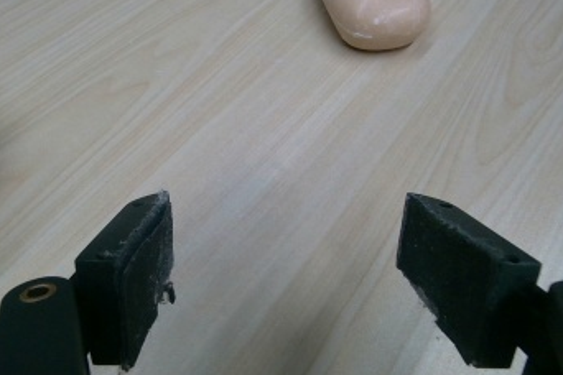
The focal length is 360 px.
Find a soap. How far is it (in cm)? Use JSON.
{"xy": [379, 23], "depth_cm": 18.9}
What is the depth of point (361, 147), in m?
0.17
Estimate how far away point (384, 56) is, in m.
0.20
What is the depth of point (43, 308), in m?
0.06
